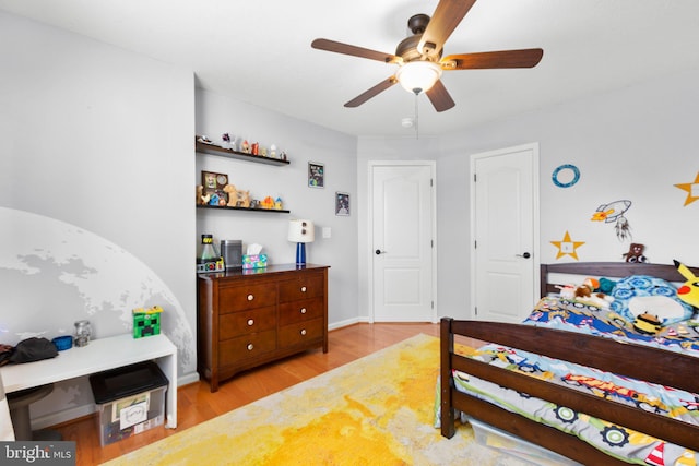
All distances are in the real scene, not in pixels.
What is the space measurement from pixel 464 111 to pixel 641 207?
1.83 meters

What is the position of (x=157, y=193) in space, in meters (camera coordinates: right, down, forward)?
(-1.44, -0.30, 2.28)

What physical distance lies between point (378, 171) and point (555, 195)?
205cm

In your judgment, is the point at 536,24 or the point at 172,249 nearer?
the point at 536,24

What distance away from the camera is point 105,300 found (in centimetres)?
207

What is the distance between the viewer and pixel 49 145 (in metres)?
1.89

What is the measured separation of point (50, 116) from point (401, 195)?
3.40m

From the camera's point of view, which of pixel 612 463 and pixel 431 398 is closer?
pixel 612 463

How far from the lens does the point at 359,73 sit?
2.45 m

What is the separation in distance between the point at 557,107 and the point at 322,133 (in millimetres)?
2551

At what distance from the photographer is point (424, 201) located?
410 centimetres

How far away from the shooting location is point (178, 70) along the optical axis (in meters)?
2.38

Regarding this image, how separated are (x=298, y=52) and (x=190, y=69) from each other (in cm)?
92

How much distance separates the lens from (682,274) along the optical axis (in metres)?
2.38

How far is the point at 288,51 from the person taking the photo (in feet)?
7.16

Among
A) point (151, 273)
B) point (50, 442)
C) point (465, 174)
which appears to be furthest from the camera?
point (465, 174)

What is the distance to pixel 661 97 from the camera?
2.59 m

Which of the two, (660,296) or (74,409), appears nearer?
(74,409)

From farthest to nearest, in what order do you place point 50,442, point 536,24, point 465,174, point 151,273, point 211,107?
1. point 465,174
2. point 211,107
3. point 151,273
4. point 536,24
5. point 50,442

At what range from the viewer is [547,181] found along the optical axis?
3.23 m

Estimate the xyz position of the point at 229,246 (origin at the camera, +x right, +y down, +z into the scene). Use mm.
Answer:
(-1081, 118, 2738)

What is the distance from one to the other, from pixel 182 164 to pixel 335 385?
2.10m

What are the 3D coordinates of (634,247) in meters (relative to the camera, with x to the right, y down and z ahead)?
(2.52, 0.13, 2.69)
